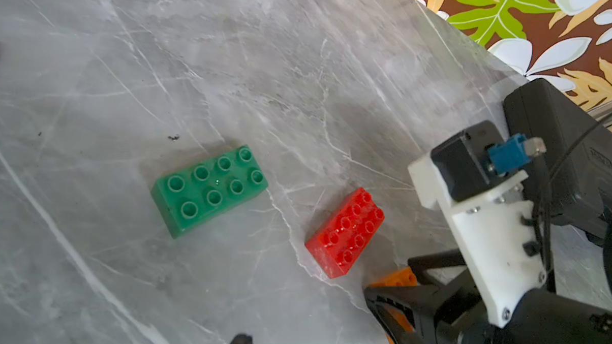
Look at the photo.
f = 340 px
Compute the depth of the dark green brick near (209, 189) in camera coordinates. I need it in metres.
0.209

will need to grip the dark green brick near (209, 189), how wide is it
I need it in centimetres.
3.2

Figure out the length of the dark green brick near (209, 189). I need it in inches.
2.6

